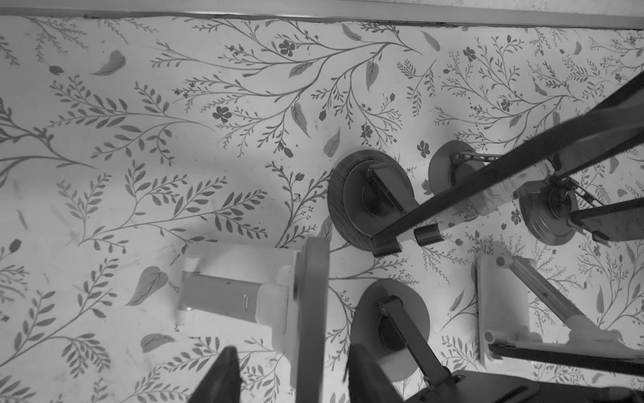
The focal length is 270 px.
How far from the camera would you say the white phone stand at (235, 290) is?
Somewhere near 161 millimetres.

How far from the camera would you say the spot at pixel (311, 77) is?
About 270 millimetres from the camera.

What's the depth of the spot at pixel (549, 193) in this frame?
About 349 millimetres.

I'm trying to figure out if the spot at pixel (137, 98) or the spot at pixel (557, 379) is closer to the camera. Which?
It's the spot at pixel (137, 98).

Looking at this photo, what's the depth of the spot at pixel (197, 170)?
Roughly 217 millimetres.

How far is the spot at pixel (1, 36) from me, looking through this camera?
180 millimetres from the camera.

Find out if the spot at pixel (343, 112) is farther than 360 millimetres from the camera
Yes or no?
no

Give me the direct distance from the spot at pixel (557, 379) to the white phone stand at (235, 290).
roughly 381 millimetres

